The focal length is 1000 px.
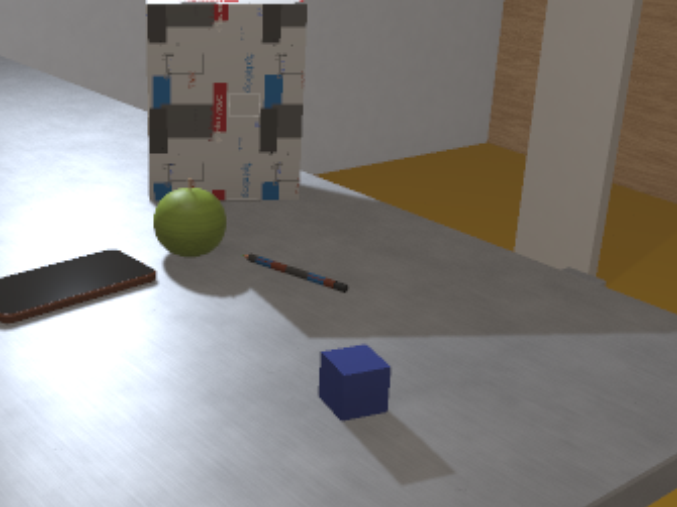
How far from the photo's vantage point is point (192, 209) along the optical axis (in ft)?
2.88

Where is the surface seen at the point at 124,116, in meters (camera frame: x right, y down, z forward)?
(-0.299, -0.193, 1.378)

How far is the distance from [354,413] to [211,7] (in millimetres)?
493

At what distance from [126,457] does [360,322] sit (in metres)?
0.26

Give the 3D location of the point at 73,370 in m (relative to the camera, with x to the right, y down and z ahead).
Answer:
(-0.190, 0.085, 0.703)

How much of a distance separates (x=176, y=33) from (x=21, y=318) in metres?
0.36

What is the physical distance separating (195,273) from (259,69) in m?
0.25

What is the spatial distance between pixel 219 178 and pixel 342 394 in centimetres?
45.0

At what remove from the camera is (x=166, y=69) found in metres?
1.00

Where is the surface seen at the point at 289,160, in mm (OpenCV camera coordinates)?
(-51, -99, 1060)

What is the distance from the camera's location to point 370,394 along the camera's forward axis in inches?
26.32

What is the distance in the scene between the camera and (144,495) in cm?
57.3

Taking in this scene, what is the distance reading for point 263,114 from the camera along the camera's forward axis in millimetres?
1036

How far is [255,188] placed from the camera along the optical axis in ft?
3.49

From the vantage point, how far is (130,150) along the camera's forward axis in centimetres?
122.3

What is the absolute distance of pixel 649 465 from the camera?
64.4 centimetres

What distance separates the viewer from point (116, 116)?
4.515ft
